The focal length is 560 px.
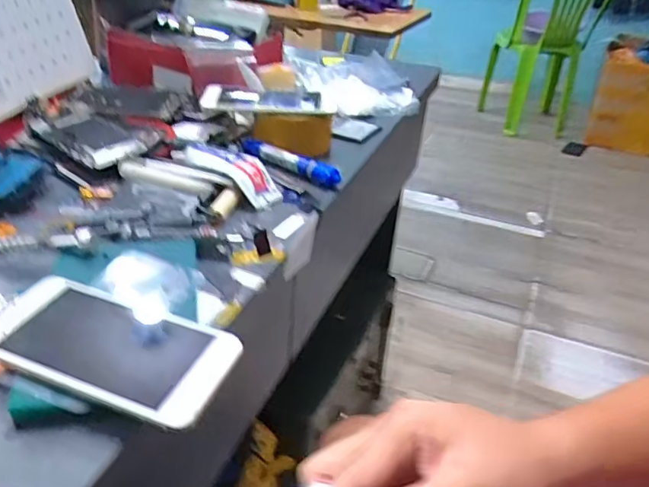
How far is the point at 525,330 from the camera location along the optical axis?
1.521 meters

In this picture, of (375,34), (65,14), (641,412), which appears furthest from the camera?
(375,34)

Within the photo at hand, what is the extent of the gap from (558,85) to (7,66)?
2402 millimetres

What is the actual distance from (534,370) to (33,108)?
3.951 feet

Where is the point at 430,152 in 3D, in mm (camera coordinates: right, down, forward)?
(477, -412, 2587)

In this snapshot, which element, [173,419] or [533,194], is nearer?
[173,419]

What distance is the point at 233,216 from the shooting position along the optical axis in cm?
52.4

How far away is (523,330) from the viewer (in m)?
1.518

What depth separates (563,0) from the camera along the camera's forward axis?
2025mm

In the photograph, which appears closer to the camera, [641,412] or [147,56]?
[641,412]

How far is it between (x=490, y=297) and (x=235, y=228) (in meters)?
1.302

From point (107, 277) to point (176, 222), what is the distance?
0.091 metres

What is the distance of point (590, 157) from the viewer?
8.360 ft

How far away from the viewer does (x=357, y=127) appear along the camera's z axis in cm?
72.0

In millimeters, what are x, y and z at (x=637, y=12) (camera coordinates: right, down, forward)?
(1261, -934, 2364)

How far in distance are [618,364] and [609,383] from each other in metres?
0.093

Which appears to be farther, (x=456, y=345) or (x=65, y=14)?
(x=456, y=345)

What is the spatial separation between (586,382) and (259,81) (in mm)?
1100

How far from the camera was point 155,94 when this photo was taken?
69.5cm

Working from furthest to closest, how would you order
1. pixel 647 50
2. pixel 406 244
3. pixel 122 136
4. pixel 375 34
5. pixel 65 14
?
pixel 647 50, pixel 406 244, pixel 375 34, pixel 65 14, pixel 122 136

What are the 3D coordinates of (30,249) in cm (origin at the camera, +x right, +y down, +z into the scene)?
(-23.3, 0.5, 43.2)

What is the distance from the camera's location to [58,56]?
69.9 cm

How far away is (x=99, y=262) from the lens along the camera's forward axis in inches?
16.63
